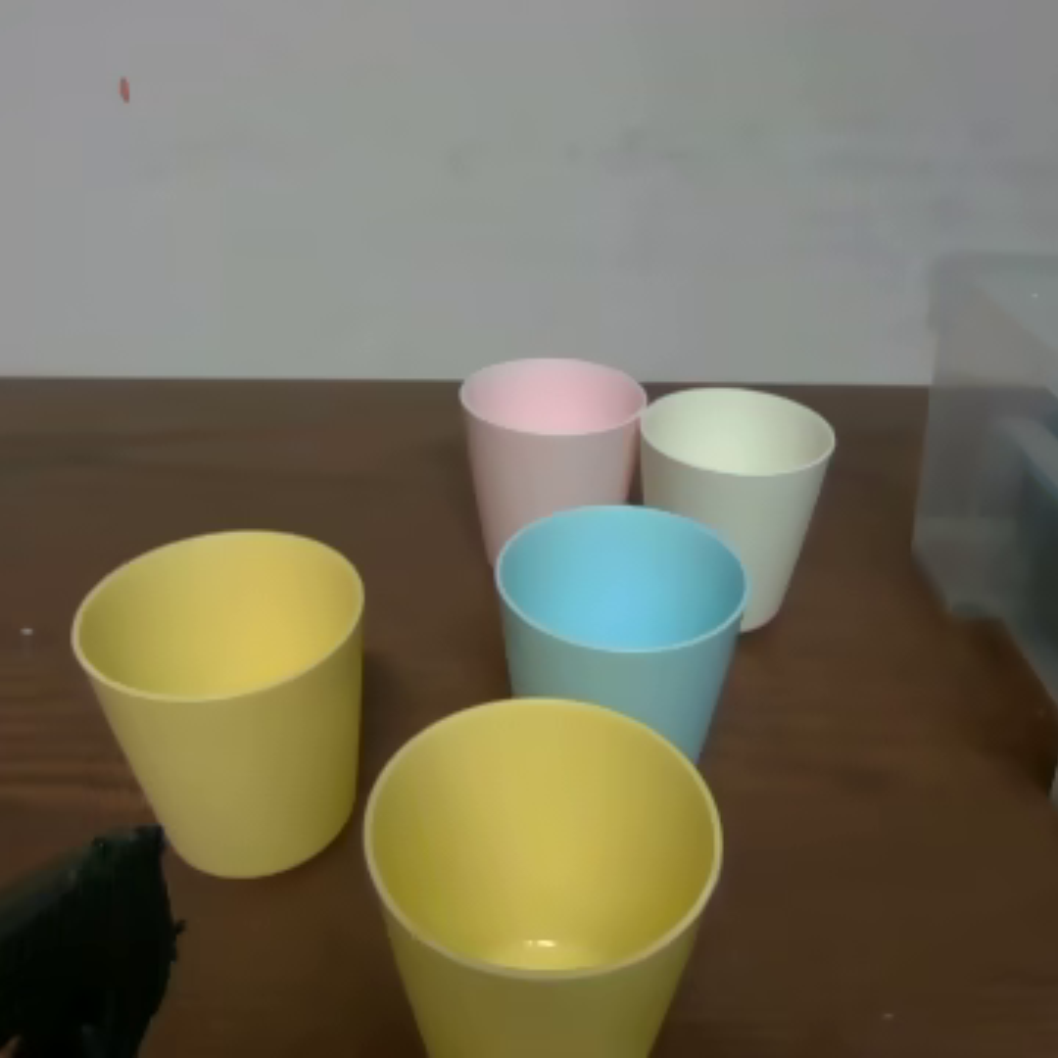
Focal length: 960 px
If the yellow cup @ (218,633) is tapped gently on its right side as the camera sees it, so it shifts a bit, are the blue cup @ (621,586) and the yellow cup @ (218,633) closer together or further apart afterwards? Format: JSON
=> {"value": "further apart"}
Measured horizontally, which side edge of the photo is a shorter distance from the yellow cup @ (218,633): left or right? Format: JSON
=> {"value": "left"}
